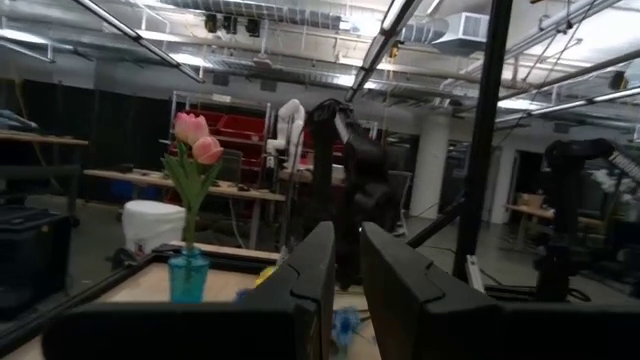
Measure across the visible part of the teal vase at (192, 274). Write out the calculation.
Real span ≈ 6.2 cm
Endpoints: (169, 276), (207, 274)
Span in pixels = √((207 - 169)² + (276 - 274)²) = 38 px
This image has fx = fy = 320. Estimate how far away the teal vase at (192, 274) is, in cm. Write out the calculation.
Distance = focal length · real span / span in pixels = 320 · 6.2 / 38 = 52.2 cm
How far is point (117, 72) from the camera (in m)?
4.482
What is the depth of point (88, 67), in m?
4.434
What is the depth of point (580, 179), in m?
0.773
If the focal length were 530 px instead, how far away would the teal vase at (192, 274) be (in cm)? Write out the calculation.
Distance = focal length · real span / span in pixels = 530 · 6.2 / 38 = 86.5 cm
